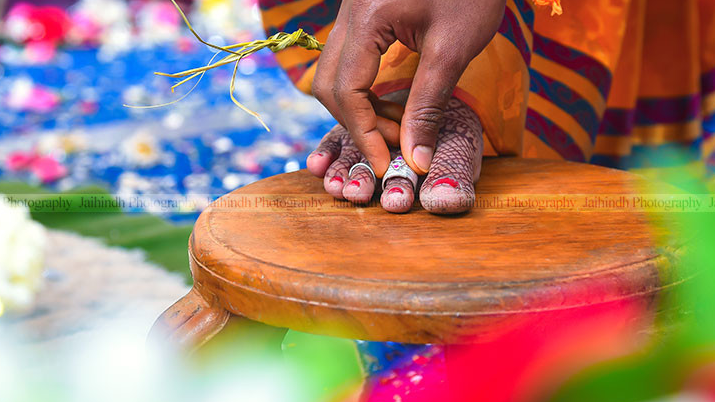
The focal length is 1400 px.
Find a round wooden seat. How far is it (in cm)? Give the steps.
Location: (421, 257)
Edges: (163, 314), (679, 244)
Span in pixels = √((679 − 163)² + (314 − 244)²) = 521 px
Actual span ≈ 27.0 cm
Distance from the camera = focal length × actual span ÷ span in pixels = 1400 × 27.0 ÷ 521 = 72.6 cm
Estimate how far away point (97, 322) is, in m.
1.05
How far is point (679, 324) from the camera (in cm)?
72.2
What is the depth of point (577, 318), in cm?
69.0
